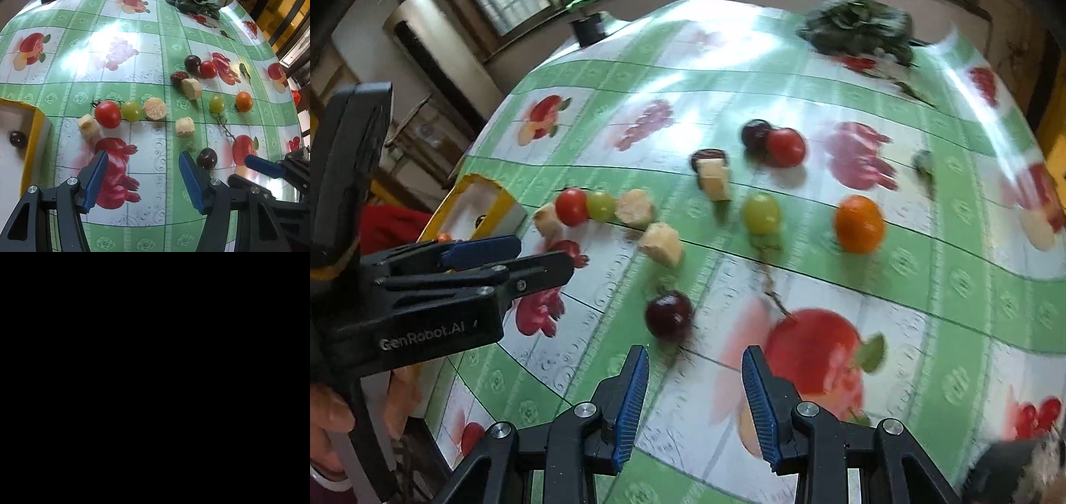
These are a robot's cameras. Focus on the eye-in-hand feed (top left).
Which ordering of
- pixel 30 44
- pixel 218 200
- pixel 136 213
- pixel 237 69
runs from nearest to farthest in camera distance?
pixel 218 200
pixel 136 213
pixel 30 44
pixel 237 69

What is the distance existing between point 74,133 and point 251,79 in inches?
14.46

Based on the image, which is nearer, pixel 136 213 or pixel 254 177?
pixel 136 213

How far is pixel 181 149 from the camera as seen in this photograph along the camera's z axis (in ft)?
0.606

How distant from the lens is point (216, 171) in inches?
7.21

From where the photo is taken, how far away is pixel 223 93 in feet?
0.765

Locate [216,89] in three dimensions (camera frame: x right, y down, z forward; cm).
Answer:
(11.1, -6.4, 23.3)

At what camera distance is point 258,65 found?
29.8 centimetres

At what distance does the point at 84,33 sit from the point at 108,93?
0.541 ft

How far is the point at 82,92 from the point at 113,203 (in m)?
0.157

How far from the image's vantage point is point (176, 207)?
158mm

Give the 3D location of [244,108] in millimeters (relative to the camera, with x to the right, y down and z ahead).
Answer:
(151, -27, 208)

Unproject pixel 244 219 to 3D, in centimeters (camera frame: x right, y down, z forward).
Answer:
(5.2, 5.3, 5.6)

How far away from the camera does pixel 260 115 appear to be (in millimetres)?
237

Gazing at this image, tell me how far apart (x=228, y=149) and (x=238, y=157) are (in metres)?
0.024

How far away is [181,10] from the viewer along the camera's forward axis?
12.35 inches

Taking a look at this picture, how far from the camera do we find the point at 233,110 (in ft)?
0.736

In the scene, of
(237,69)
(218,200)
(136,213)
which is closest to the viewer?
(218,200)

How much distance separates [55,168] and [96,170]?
0.106 m

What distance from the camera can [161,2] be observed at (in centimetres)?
32.2

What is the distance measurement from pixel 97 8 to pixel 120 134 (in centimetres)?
30.9

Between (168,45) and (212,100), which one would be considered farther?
(168,45)

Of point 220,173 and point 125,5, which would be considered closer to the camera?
point 220,173
